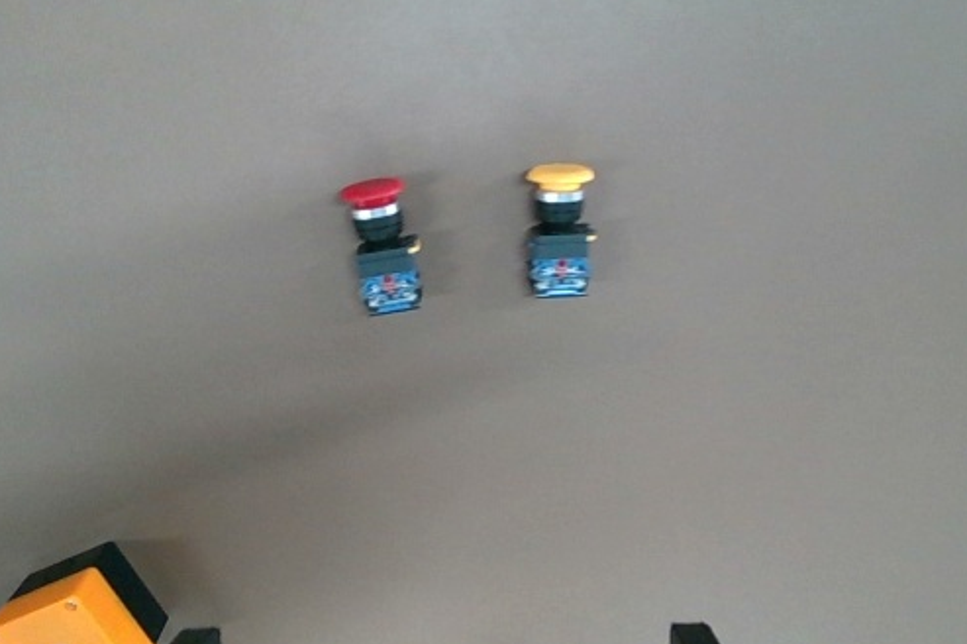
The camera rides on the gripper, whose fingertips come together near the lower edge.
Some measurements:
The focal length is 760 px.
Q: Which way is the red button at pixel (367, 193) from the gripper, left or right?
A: left
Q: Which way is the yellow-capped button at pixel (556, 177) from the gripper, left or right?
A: right
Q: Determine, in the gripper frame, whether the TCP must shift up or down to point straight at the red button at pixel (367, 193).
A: up
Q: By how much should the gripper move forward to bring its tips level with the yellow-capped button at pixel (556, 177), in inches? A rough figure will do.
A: 12 in
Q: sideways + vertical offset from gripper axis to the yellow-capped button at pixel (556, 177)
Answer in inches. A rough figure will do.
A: 2 in right, 5 in up
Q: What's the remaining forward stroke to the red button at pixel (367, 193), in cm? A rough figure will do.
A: 30 cm
